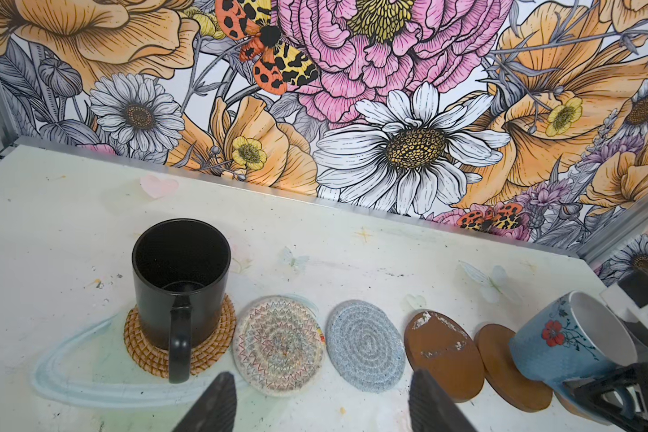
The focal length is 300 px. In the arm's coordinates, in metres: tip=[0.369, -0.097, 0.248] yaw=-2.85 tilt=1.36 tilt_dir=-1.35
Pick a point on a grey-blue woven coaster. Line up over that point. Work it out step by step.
Grey-blue woven coaster: pixel (363, 340)
Going straight down, the gripper lands: below the image
Offset right in the image ≈ 0.126 m
Offset up in the image ≈ 0.160 m
Image right, in the arm's axes = (cos(yaw), sin(yaw)) = (cos(-2.85), sin(-2.85)) = (-0.958, -0.287)
Image up, in the arm's axes = (-sin(yaw), cos(yaw)) = (0.287, -0.958)
Move = offset right × image right + offset up × image up = 0.126 × (-0.958, -0.287) + 0.160 × (0.287, -0.958) = (-0.075, -0.189) m
New position = tip + move = (0.369, -0.097) + (-0.075, -0.189) = (0.294, -0.286) m
Length of the move = √((-0.075)² + (-0.189)²) = 0.203 m
Lined up before the move (within 0.02 m)? 0.203 ≥ 0.02, so no
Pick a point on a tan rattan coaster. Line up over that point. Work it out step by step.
Tan rattan coaster: pixel (151, 358)
Going straight down, the gripper lands: below the image
Offset right in the image ≈ -0.100 m
Offset up in the image ≈ 0.106 m
Image right, in the arm's axes = (cos(yaw), sin(yaw)) = (cos(-2.85), sin(-2.85)) = (-0.958, -0.287)
Image up, in the arm's axes = (-sin(yaw), cos(yaw)) = (0.287, -0.958)
Move = offset right × image right + offset up × image up = -0.100 × (-0.958, -0.287) + 0.106 × (0.287, -0.958) = (0.126, -0.073) m
New position = tip + move = (0.369, -0.097) + (0.126, -0.073) = (0.495, -0.170) m
Length of the move = √(0.126² + (-0.073)²) = 0.146 m
Lined up before the move (within 0.02 m)? 0.146 ≥ 0.02, so no
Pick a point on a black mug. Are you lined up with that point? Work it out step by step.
Black mug: pixel (181, 252)
Going straight down, the gripper lands: below the image
Offset right in the image ≈ -0.099 m
Offset up in the image ≈ 0.179 m
Image right, in the arm's axes = (cos(yaw), sin(yaw)) = (cos(-2.85), sin(-2.85)) = (-0.958, -0.287)
Image up, in the arm's axes = (-sin(yaw), cos(yaw)) = (0.287, -0.958)
Move = offset right × image right + offset up × image up = -0.099 × (-0.958, -0.287) + 0.179 × (0.287, -0.958) = (0.146, -0.143) m
New position = tip + move = (0.369, -0.097) + (0.146, -0.143) = (0.515, -0.240) m
Length of the move = √(0.146² + (-0.143)²) = 0.204 m
Lined up (within 0.02 m)? 0.204 ≥ 0.02, so no
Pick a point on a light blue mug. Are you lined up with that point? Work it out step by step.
Light blue mug: pixel (573, 342)
Going straight down, the gripper lands: below the image
Offset right in the image ≈ 0.317 m
Offset up in the image ≈ 0.127 m
Image right, in the arm's axes = (cos(yaw), sin(yaw)) = (cos(-2.85), sin(-2.85)) = (-0.958, -0.287)
Image up, in the arm's axes = (-sin(yaw), cos(yaw)) = (0.287, -0.958)
Move = offset right × image right + offset up × image up = 0.317 × (-0.958, -0.287) + 0.127 × (0.287, -0.958) = (-0.267, -0.213) m
New position = tip + move = (0.369, -0.097) + (-0.267, -0.213) = (0.102, -0.310) m
Length of the move = √((-0.267)² + (-0.213)²) = 0.342 m
Lined up (within 0.02 m)? 0.342 ≥ 0.02, so no
